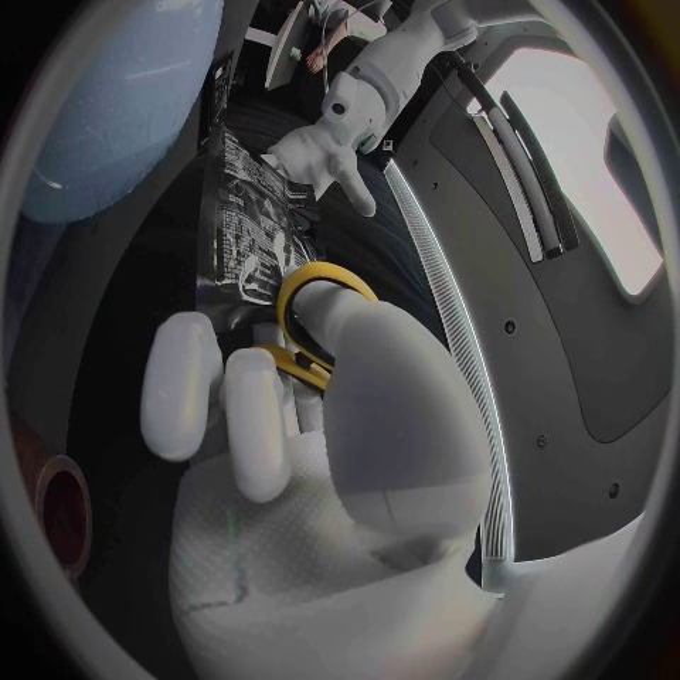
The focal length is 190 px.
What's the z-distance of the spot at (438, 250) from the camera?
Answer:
About 1.51 m.
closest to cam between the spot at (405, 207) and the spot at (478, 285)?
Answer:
The spot at (478, 285).
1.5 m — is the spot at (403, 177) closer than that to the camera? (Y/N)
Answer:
N.
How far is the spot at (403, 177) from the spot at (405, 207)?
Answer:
About 0.43 m.
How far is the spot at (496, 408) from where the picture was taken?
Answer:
About 0.97 m.
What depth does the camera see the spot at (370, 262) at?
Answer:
About 1.20 m.
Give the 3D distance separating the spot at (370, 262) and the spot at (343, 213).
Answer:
About 0.38 m.
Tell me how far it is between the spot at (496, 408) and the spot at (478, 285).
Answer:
About 0.73 m.
